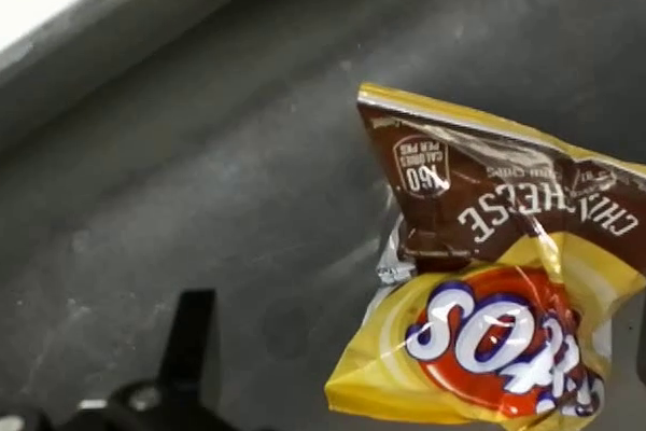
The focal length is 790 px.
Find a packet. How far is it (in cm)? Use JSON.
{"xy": [545, 225], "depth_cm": 23.8}
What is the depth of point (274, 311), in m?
0.302
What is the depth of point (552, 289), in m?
0.242
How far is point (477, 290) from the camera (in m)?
0.250
